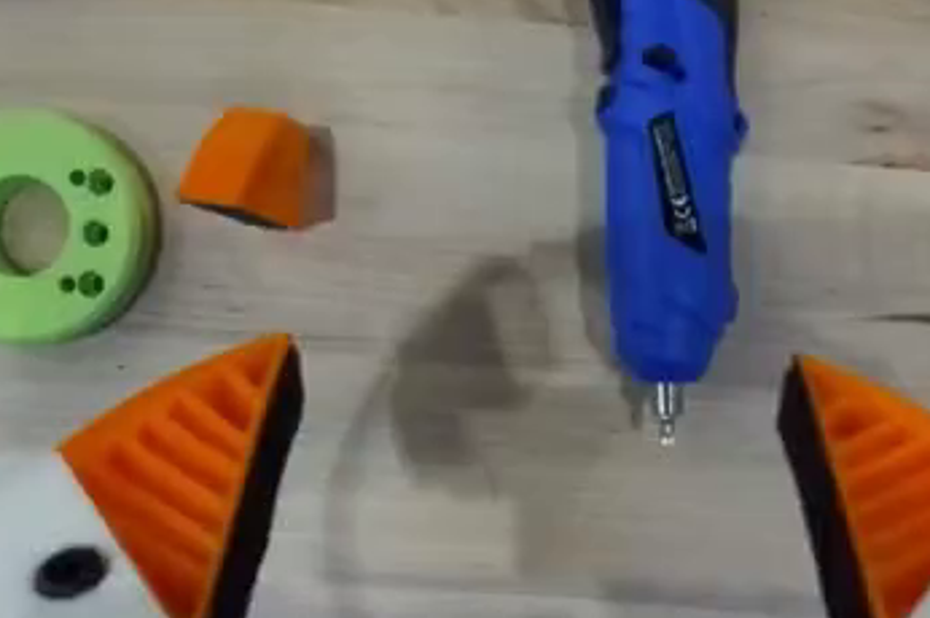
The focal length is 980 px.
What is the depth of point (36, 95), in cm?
38.8
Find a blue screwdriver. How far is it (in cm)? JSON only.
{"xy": [673, 122], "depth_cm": 34.7}
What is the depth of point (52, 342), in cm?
38.8
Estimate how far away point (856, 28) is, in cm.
39.0
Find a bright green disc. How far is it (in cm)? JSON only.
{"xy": [9, 149], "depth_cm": 36.8}
